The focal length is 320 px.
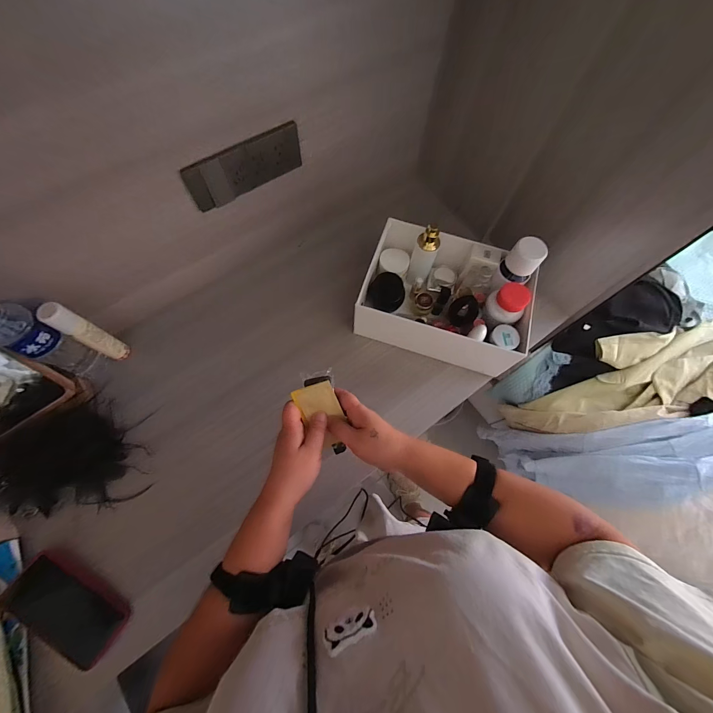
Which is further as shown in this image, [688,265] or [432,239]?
[688,265]

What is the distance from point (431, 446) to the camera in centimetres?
38.0

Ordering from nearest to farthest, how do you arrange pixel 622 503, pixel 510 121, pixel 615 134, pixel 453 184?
pixel 615 134
pixel 510 121
pixel 453 184
pixel 622 503

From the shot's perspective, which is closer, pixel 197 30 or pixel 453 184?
pixel 197 30

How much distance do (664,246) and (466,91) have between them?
41.3 cm

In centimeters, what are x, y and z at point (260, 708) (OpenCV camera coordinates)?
(-6.3, 23.1, 21.0)

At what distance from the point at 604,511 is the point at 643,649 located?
2.570ft

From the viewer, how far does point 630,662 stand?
19.2cm

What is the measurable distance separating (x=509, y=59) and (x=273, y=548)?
0.752 metres

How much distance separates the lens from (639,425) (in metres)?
0.781

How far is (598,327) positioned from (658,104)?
0.543 metres

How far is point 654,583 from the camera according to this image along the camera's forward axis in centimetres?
25.4

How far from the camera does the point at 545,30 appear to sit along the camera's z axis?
43.4 cm

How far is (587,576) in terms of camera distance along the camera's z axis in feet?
0.871

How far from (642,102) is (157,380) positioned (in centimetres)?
83.4

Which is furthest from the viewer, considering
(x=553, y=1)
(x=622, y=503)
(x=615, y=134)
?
(x=622, y=503)

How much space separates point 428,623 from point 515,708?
0.210 feet

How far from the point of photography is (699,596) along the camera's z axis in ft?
0.881

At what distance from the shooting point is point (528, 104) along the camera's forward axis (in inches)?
19.87

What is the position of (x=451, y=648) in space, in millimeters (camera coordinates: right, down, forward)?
(61, 187, 204)

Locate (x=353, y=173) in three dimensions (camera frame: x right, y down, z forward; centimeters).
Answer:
(-0.6, -40.0, 69.6)

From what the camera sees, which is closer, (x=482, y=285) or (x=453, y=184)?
(x=482, y=285)

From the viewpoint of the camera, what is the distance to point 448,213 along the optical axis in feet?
2.475
